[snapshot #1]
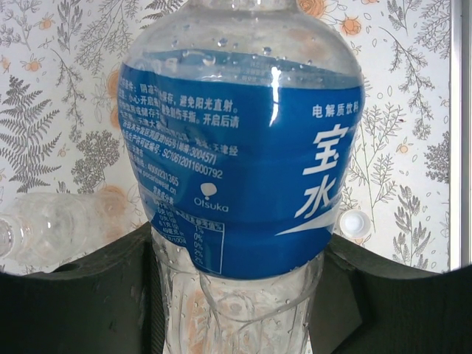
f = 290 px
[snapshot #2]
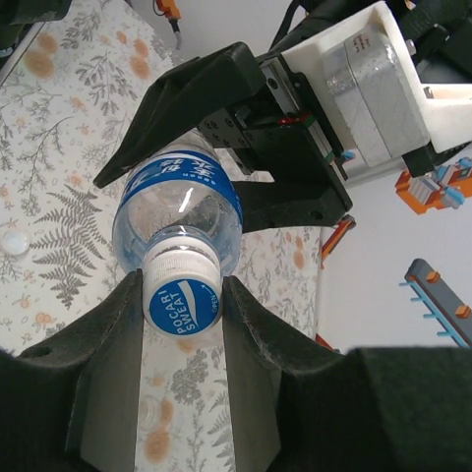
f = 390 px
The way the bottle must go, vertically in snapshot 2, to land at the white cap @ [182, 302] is down.
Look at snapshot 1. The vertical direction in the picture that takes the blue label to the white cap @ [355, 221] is down.
